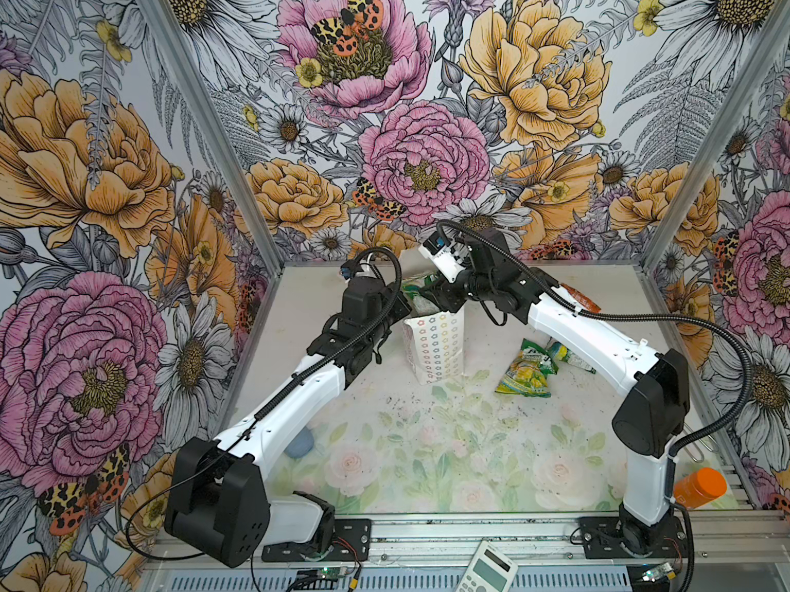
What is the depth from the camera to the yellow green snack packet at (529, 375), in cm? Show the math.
Actual span ≈ 10.7 cm
Opposite edges: (510, 364), (548, 386)
Apparent span = √((548 - 510)² + (386 - 364)²) = 44 px
Focal length ≈ 390 px
Depth = focal length × actual span / apparent span = 390 × 10.7 / 44 = 94.8 cm
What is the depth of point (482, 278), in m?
0.686
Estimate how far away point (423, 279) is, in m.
0.805
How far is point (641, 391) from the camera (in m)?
0.475
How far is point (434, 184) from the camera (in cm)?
106.4
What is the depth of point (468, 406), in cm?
93.8
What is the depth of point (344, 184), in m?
1.061
